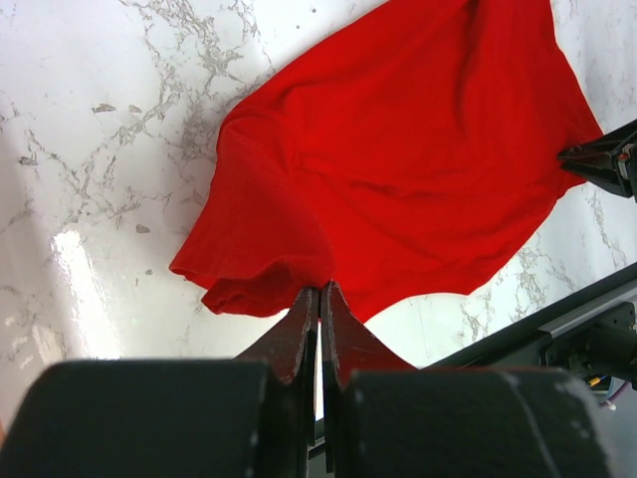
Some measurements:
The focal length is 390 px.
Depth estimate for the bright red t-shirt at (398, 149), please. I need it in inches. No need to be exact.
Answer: About 15 inches
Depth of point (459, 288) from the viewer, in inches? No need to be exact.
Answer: About 17 inches
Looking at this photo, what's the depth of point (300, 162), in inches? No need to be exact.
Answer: About 13 inches
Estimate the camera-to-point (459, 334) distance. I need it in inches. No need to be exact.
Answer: About 18 inches
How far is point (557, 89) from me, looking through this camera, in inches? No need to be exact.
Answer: About 19 inches
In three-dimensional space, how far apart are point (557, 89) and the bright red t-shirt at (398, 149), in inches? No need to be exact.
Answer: About 10 inches
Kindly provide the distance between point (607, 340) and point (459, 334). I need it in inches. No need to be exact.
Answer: About 9 inches
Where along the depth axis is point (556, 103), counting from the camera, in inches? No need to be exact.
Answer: About 19 inches
